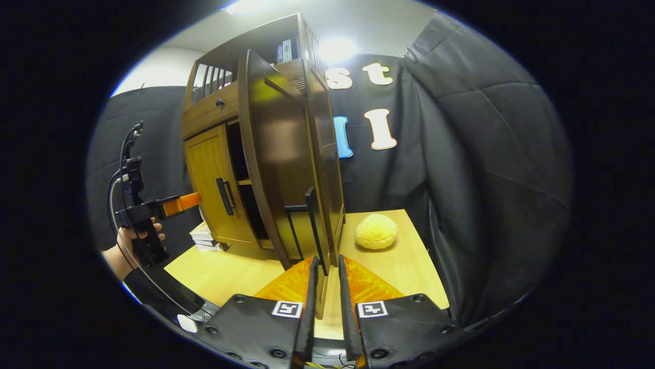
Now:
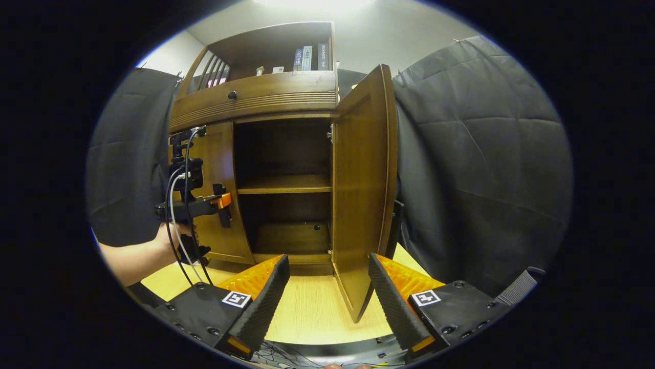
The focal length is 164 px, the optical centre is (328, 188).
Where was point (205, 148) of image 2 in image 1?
[209, 150]
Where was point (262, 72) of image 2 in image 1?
hidden
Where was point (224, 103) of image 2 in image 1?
[216, 110]
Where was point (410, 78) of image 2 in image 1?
[419, 53]
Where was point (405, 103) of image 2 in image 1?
[421, 79]
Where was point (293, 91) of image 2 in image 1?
hidden
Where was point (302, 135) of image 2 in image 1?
hidden
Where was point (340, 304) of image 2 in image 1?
[332, 295]
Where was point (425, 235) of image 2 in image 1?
[454, 225]
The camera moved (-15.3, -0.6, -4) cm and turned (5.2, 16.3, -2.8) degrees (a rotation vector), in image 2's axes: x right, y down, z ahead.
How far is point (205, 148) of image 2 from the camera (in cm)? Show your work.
Same point in image 1: (209, 150)
Lens distortion: too large to triangulate
Depth ≈ 35.9 cm
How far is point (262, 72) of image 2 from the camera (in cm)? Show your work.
Same point in image 1: hidden, so can't triangulate
Depth ≈ 49.7 cm
